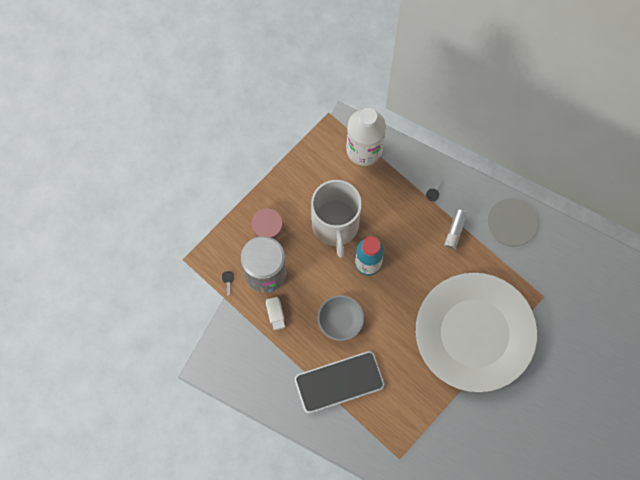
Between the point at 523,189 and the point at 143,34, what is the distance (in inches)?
40.44

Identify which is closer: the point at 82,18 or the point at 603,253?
the point at 603,253

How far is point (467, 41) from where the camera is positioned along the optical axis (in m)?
2.269

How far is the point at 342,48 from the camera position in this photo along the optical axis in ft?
9.288

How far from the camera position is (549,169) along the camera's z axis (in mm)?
2620

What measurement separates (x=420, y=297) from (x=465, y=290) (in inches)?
3.15

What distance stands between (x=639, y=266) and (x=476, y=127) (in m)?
0.715

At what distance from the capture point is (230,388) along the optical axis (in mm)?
1943

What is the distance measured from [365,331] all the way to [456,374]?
0.174 meters

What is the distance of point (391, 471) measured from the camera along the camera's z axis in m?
1.904

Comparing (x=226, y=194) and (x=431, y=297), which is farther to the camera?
(x=226, y=194)

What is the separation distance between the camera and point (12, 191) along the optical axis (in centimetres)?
272.4

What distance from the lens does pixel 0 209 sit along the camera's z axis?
2.712 metres

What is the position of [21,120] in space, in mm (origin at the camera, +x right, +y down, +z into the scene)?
(-738, -295, 2776)

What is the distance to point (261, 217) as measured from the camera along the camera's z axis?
200.1cm

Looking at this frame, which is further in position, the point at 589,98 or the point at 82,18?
the point at 82,18

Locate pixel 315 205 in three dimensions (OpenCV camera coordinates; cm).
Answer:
(-0.8, -6.1, 198.2)
